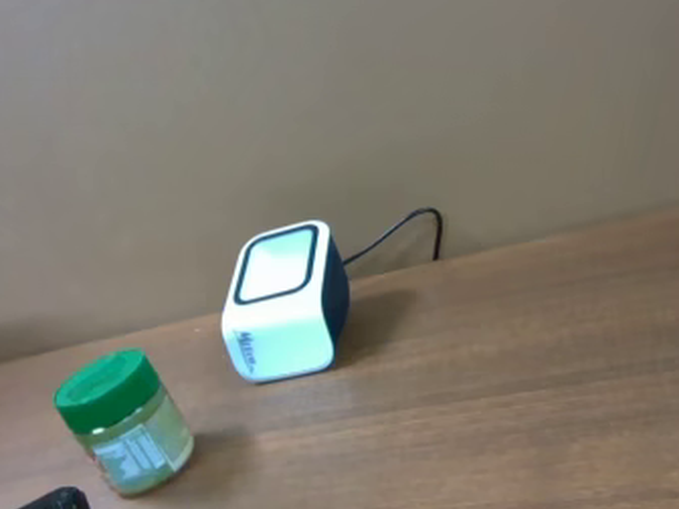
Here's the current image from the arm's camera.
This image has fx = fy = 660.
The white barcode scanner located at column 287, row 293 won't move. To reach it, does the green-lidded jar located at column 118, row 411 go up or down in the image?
up

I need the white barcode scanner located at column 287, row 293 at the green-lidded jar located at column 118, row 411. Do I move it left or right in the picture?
left

